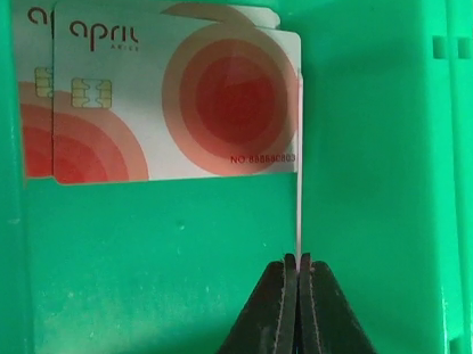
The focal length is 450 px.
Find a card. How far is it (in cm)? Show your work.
Location: (163, 97)
Endpoints: (54, 92), (298, 95)
Apparent size = √((298 − 54)² + (95 − 92)²) = 244 px
Physical size ≈ 8.2 cm
Distance = focal length × physical size ÷ apparent size = 450 × 8.2 ÷ 244 = 15.1 cm
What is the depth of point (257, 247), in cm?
18.2
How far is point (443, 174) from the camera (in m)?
0.130
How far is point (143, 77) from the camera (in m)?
0.141
